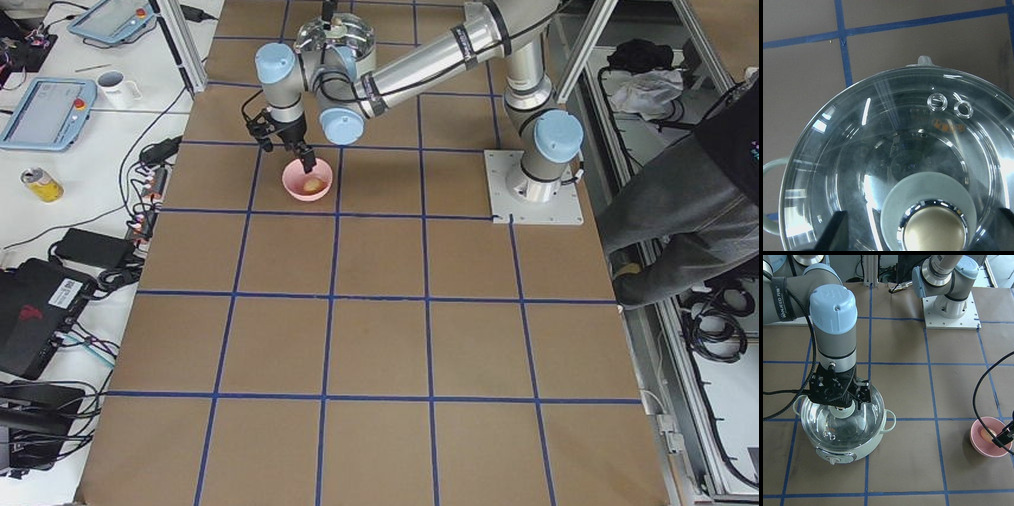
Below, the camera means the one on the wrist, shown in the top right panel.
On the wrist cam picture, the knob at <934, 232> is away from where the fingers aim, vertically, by 0.1 centimeters down.
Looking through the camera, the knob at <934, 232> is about 14.0 centimeters away.
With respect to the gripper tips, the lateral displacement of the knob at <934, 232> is 0.7 centimeters to the right.
